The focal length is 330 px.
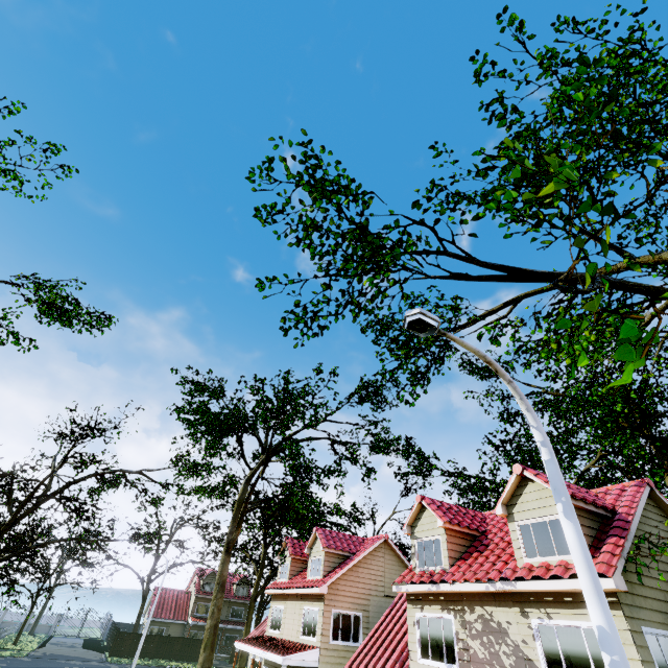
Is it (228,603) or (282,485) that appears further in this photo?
(228,603)

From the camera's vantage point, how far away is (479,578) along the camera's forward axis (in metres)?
10.7

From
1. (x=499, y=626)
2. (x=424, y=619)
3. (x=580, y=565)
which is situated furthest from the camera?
(x=424, y=619)

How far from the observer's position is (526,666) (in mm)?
9172

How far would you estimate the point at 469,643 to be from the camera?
1074 cm

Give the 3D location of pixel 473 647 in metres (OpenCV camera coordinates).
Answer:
(4.41, 9.93, 10.58)

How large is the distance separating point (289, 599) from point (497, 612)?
638 inches

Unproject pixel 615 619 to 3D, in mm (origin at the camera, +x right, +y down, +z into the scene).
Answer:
(6738, 6838, 8000)

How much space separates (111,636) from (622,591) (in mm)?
63656

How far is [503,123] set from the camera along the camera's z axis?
505 centimetres

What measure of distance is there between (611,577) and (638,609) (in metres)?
0.89

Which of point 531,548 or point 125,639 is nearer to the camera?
point 531,548

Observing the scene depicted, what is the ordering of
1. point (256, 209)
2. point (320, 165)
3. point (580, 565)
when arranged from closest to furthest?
point (580, 565) → point (320, 165) → point (256, 209)

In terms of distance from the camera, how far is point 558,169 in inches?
90.4

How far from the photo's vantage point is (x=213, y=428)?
114 ft

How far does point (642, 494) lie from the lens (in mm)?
10844

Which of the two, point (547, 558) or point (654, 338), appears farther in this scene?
point (547, 558)

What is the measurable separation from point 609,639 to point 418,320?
3979 mm

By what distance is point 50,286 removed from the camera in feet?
74.4

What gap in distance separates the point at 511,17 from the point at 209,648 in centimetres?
3953

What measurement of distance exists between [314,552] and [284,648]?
4677 mm

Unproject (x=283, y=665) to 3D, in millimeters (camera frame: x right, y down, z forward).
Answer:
(-2439, 15968, 16094)

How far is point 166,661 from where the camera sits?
127ft
